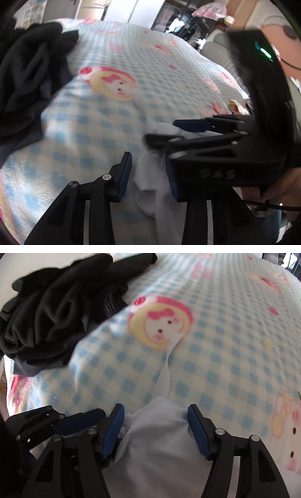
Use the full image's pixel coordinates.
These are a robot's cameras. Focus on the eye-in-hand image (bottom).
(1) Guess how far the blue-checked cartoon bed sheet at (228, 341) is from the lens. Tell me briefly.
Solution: Depth: 15.8 cm.
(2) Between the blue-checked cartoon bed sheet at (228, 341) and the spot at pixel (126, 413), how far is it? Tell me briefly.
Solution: About 16.9 cm, straight-line.
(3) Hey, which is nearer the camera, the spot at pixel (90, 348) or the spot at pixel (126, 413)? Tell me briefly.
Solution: The spot at pixel (126, 413), it seems.
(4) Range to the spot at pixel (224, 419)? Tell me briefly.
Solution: Its depth is about 11.4 cm.
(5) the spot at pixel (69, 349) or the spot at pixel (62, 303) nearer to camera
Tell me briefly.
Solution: It's the spot at pixel (62, 303).
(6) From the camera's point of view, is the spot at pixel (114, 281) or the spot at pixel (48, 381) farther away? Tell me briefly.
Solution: The spot at pixel (114, 281) is further away.
